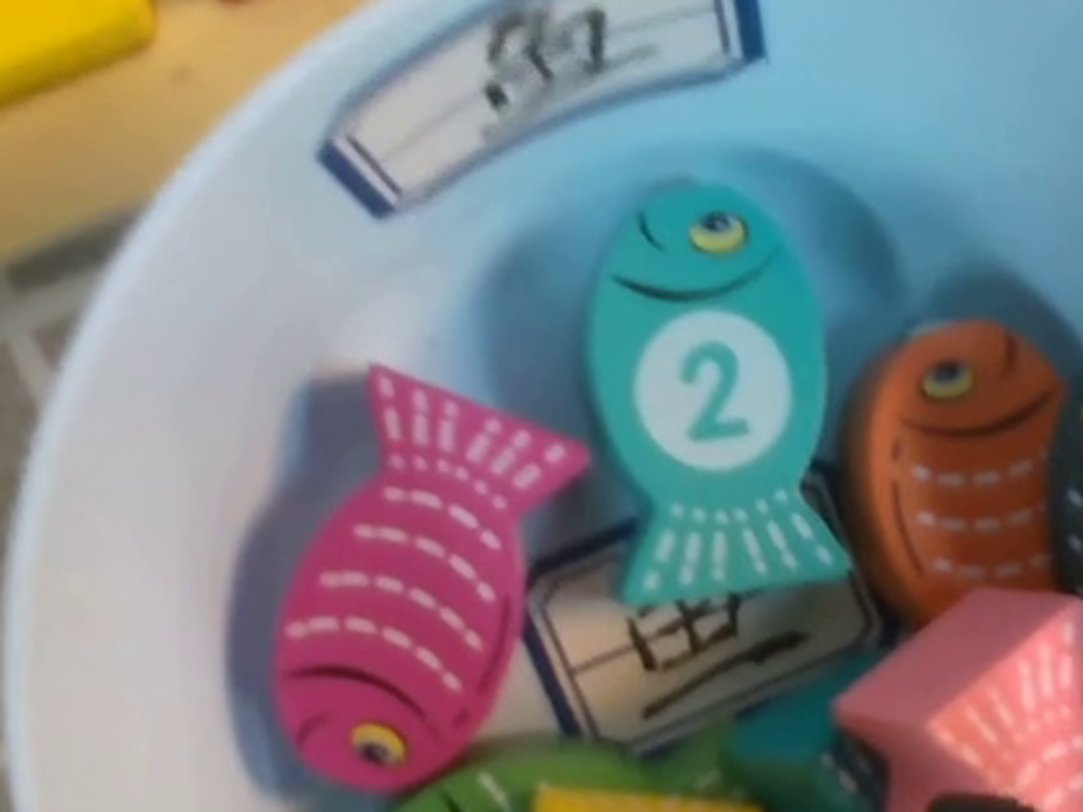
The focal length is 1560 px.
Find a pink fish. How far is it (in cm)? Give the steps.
Position in the image: (408, 586)
Edge pixels: (337, 780), (483, 408)
Size in pixels = √((483 - 337)² + (780 - 408)²) = 400 px
Real size ≈ 3.9 cm
Depth = focal length × real size / size in pixels = 1560 × 3.9 / 400 = 15.2 cm
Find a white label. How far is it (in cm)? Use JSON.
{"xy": [648, 19], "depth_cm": 13.0}
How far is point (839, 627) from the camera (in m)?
0.167
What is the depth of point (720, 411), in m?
0.152
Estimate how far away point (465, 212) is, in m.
0.152
